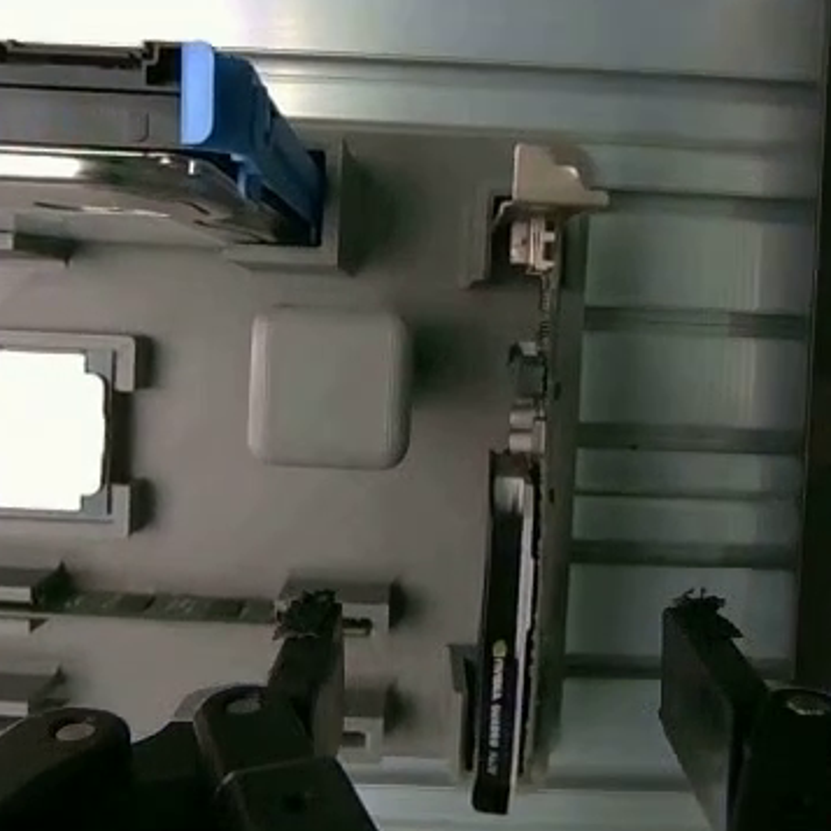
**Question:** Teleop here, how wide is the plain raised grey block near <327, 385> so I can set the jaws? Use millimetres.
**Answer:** 28 mm

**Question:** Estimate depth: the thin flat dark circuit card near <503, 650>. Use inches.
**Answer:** 9.1 in

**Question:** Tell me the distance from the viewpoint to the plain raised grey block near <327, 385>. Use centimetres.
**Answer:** 16.4 cm

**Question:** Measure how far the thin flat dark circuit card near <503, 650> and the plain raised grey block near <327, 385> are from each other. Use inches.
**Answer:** 4.1 in

